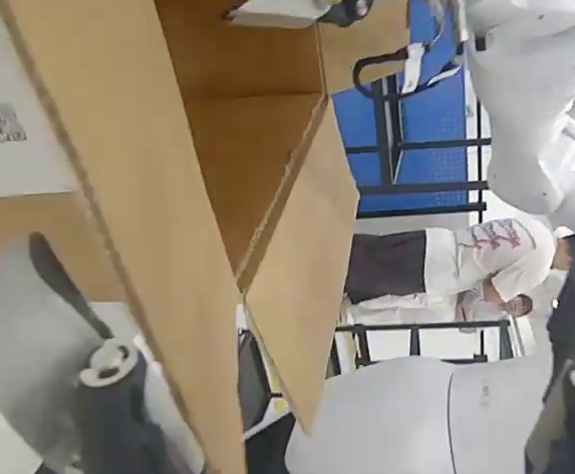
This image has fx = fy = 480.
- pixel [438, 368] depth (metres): 0.553
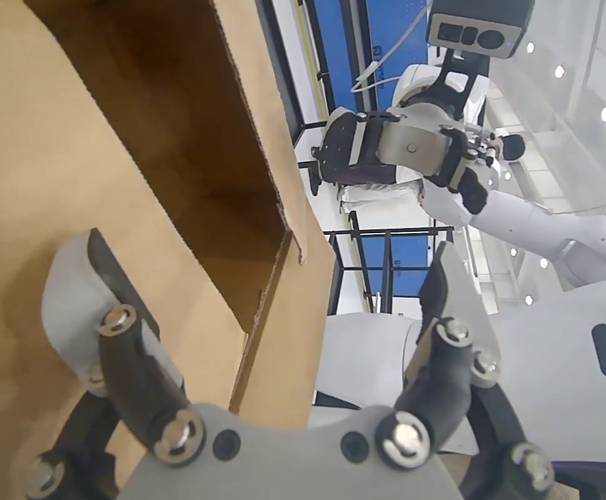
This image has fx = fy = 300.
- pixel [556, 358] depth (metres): 0.394
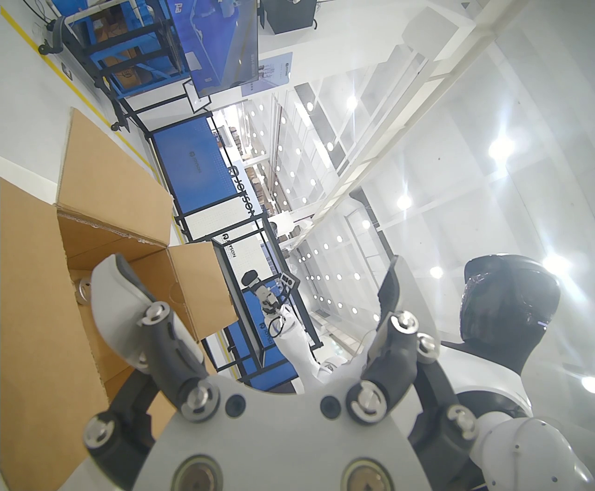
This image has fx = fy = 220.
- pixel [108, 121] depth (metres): 2.248
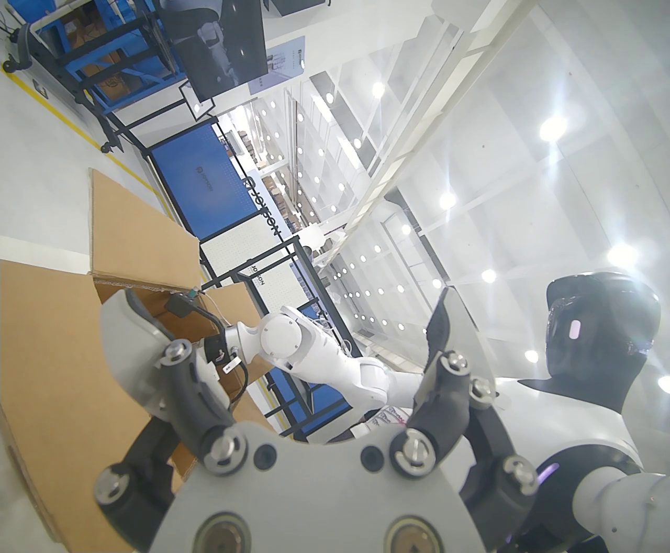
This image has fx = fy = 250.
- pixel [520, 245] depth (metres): 4.127
